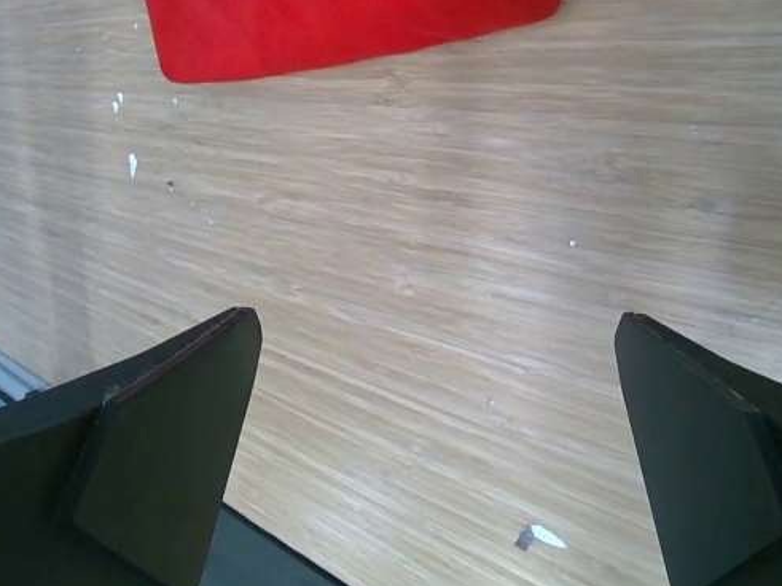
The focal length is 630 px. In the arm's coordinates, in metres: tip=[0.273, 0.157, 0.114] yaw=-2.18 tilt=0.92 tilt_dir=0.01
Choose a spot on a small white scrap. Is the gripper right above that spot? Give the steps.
Small white scrap: pixel (540, 531)
Spot straight below the gripper: (606, 261)
Error right in the picture ≈ -0.025 m
Error up in the picture ≈ -0.123 m
Picture right, in the arm's axes = (cos(yaw), sin(yaw)) = (cos(-2.18), sin(-2.18)) = (-0.572, -0.820)
Picture up, in the arm's axes = (-sin(yaw), cos(yaw)) = (0.820, -0.572)
Move = error right × picture right + error up × picture up = -0.025 × (-0.572, -0.820) + (-0.123) × (0.820, -0.572) = (-0.087, 0.091) m
Goal = tip + move = (0.273, 0.157) + (-0.087, 0.091) = (0.186, 0.248) m
Distance to move = √((-0.087)² + 0.091²) = 0.126 m
Lined up (within 0.02 m)? 0.126 ≥ 0.02, so no
